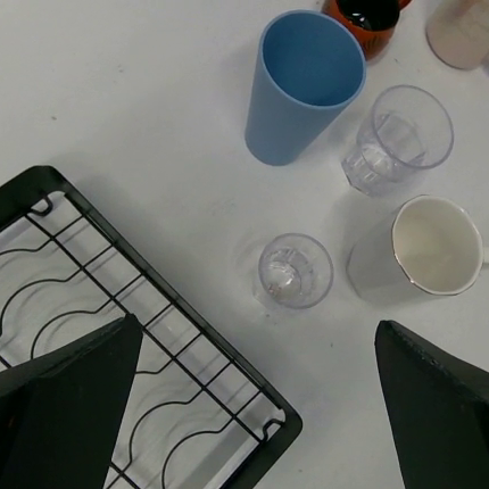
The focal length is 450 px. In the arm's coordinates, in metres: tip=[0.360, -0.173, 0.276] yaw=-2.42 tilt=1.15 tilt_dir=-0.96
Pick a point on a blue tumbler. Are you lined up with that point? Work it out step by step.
Blue tumbler: at (312, 65)
Spot straight below the gripper: (198, 367)
Offset right in the picture: about 0.079 m
Offset up in the picture: about 0.257 m
Picture right, in the arm's axes = (cos(yaw), sin(yaw)) = (cos(-2.42), sin(-2.42)) = (-0.751, -0.661)
Picture up, in the arm's axes = (-sin(yaw), cos(yaw)) = (0.661, -0.751)
Move = offset right * picture right + offset up * picture up = 0.079 * (-0.751, -0.661) + 0.257 * (0.661, -0.751) = (0.111, -0.245) m
Goal = tip + move = (0.360, -0.173) + (0.111, -0.245) = (0.471, -0.418) m
Distance to move = sqrt(0.111^2 + (-0.245)^2) = 0.269 m
Lined up (within 0.02 m)? 0.269 >= 0.02, so no
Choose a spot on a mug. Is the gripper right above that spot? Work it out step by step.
Mug: at (425, 250)
Spot straight below the gripper: (198, 367)
Offset right in the picture: about 0.190 m
Offset up in the picture: about 0.103 m
Picture right, in the arm's axes = (cos(yaw), sin(yaw)) = (cos(-2.42), sin(-2.42)) = (-0.751, -0.661)
Picture up, in the arm's axes = (-sin(yaw), cos(yaw)) = (0.661, -0.751)
Move = offset right * picture right + offset up * picture up = 0.190 * (-0.751, -0.661) + 0.103 * (0.661, -0.751) = (-0.075, -0.203) m
Goal = tip + move = (0.360, -0.173) + (-0.075, -0.203) = (0.285, -0.376) m
Distance to move = sqrt((-0.075)^2 + (-0.203)^2) = 0.216 m
Lined up (within 0.02 m)? 0.216 >= 0.02, so no
